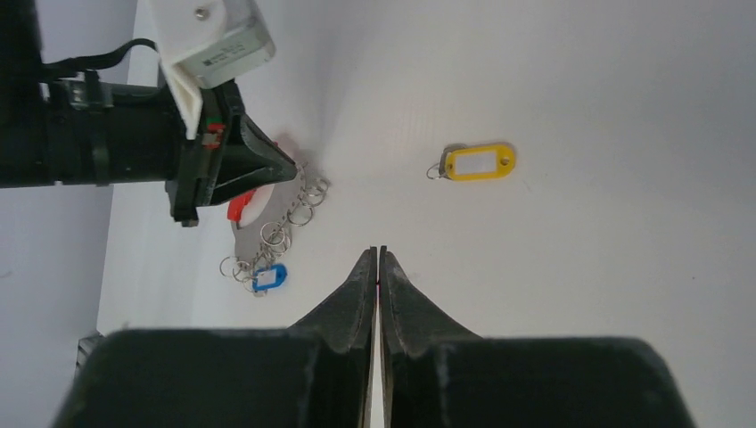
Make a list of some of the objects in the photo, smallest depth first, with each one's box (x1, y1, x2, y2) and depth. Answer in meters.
yellow key tag: [443, 144, 515, 181], 0.260 m
blue key tag: [251, 264, 287, 292], 0.384 m

